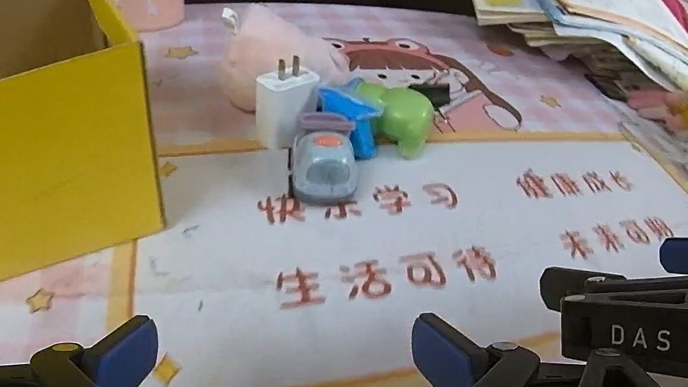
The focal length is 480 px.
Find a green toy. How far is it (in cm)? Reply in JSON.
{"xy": [402, 114], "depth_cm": 33.1}
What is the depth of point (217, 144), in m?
0.346
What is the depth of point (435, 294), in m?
0.252
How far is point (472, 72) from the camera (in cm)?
48.8
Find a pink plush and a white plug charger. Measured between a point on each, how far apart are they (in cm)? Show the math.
Pink plush: at (252, 60), depth ≈ 33.5 cm
White plug charger: at (284, 105), depth ≈ 32.5 cm
Gap in the image plane ≈ 4.3 cm
Depth gap = 33.5 - 32.5 = 1.0 cm
Distance = √(gap in the image plane² + depth gap²) = √(4.3² + 1.0²) = 4.4 cm
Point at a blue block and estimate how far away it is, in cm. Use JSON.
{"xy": [351, 111], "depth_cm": 32.0}
